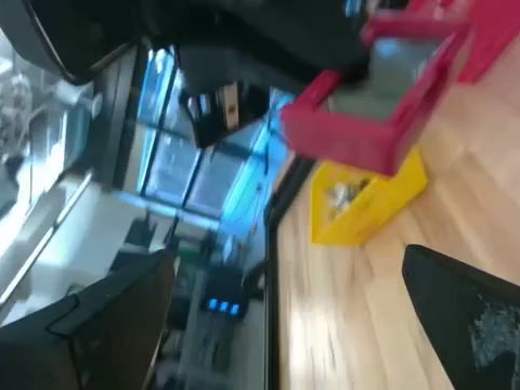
Looking at a transparency of this image from its reverse side, is the yellow basket at (343, 228) to the right or left? Answer: left
Would pulling the yellow basket at (343, 228) to the right bring it closer to the centre of the photo? Answer: no
